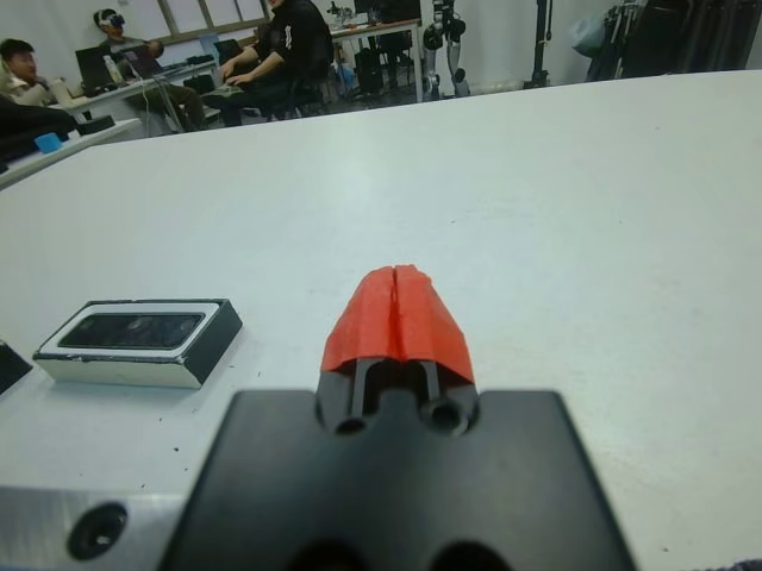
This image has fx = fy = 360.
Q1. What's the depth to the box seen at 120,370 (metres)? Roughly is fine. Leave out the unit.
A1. 0.18

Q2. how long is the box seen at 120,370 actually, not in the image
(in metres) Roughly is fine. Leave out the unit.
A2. 0.11

